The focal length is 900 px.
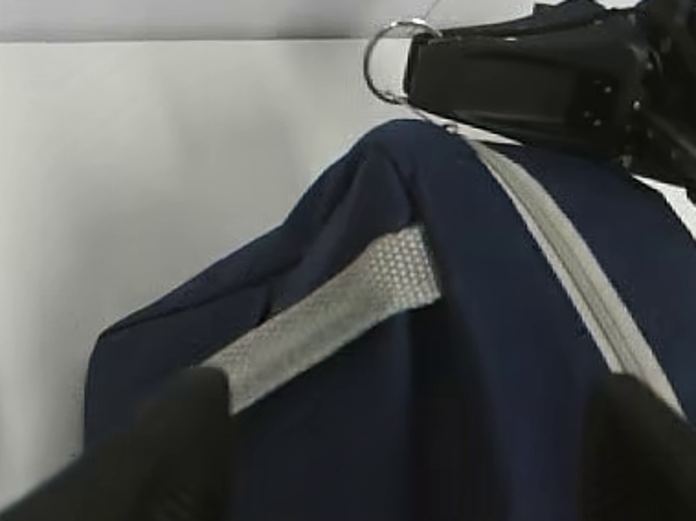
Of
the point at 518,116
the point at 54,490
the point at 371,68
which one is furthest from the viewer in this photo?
the point at 371,68

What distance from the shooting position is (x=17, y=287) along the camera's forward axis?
0.39m

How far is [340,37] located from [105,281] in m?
0.25

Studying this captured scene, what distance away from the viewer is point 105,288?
0.40 m

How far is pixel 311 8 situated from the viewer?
0.53 m

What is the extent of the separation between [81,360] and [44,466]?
0.150ft

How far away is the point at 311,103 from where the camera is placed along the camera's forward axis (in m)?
0.52

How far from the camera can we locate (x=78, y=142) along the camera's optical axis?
17.02 inches

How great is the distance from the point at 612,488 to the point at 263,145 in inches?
15.63

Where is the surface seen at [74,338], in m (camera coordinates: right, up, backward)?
(-0.113, -0.032, -0.385)

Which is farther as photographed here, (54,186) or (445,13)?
(445,13)

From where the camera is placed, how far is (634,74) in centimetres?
28.6

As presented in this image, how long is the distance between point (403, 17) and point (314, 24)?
0.229 ft

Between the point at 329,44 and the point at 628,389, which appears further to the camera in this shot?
the point at 329,44

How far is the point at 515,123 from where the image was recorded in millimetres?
294

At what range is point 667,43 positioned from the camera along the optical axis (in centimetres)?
29.1

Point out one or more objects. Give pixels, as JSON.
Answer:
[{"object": "grey strap handle", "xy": [336, 320]}, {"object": "bag", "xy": [456, 417]}]

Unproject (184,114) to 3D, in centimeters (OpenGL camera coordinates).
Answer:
(-8.4, 7.6, -47.1)
